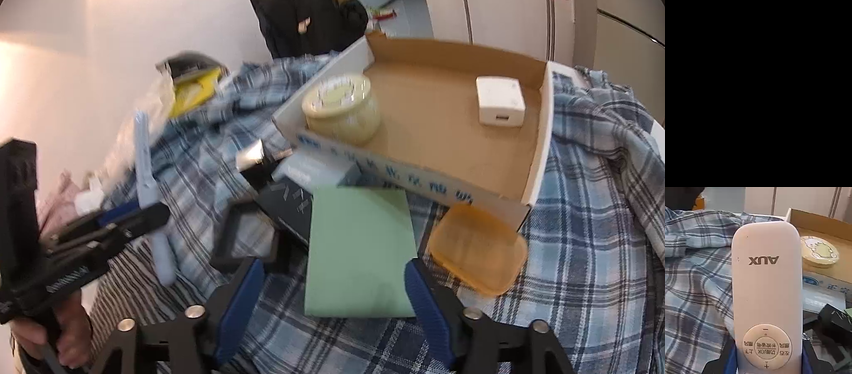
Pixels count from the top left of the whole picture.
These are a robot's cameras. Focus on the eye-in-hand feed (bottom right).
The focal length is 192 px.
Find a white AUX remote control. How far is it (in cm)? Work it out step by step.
Location: (767, 303)
Opposite edges: (734, 329), (802, 327)
Span in the image = √((802 − 734)² + (329 − 327)²) = 68 px
Actual span ≈ 3.8 cm
Distance = focal length × actual span / span in the image = 192 × 3.8 / 68 = 10.7 cm
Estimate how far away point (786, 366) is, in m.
0.105
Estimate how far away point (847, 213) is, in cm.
151.8
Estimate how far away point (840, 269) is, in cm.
30.8
